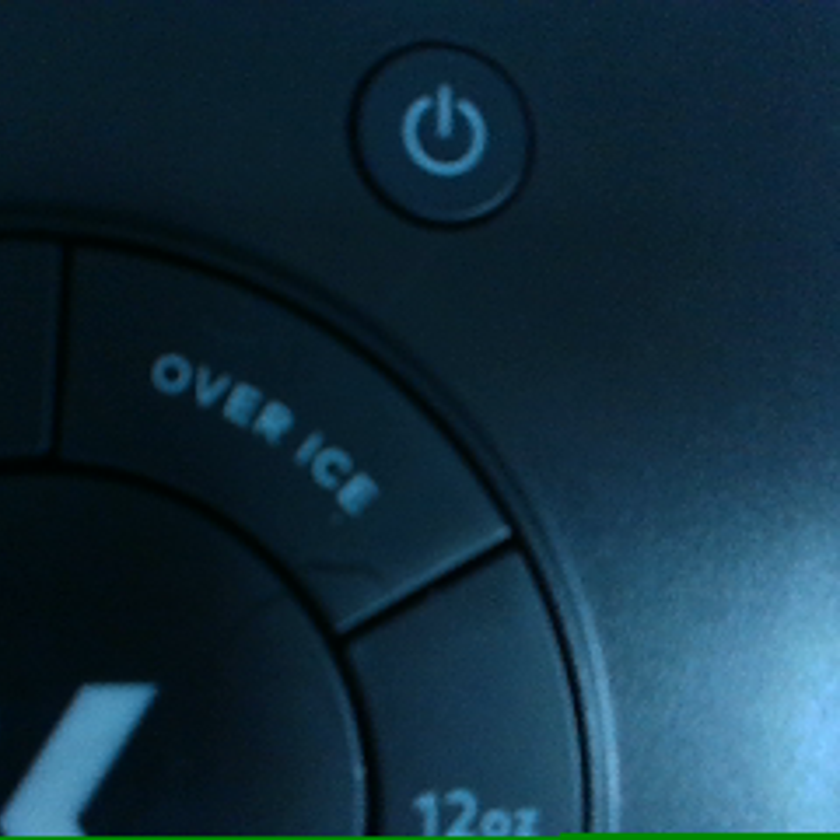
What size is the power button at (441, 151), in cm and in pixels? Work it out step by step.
Real size ≈ 1.2 cm
Opposite edges: (441, 47), (441, 222)
Size in the image = 222 − 47 = 175 px
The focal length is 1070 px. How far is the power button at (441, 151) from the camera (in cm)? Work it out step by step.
Distance from the camera = focal length × real size / size in the image = 1070 × 1.2 / 175 = 7.3 cm
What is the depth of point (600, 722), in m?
0.067
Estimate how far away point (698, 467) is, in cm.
7.0
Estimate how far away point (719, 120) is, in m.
0.074
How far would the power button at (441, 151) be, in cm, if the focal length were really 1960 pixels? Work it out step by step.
Distance from the camera = focal length × real size / size in the image = 1960 × 1.2 / 175 = 13.4 cm
